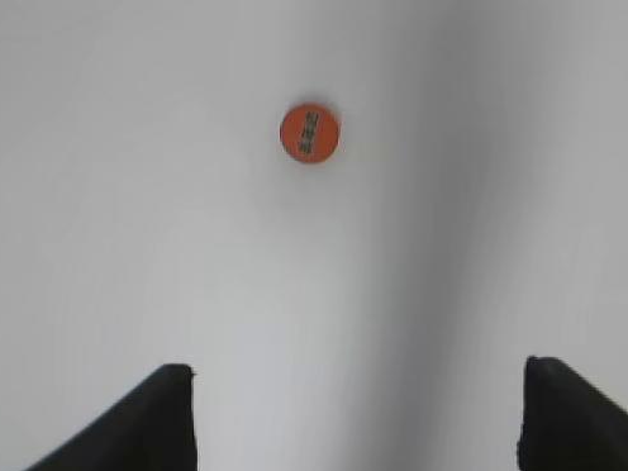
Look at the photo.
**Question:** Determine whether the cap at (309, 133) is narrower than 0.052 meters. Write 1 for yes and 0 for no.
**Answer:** 1

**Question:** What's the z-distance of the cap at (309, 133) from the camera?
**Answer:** The depth is 30.1 centimeters.

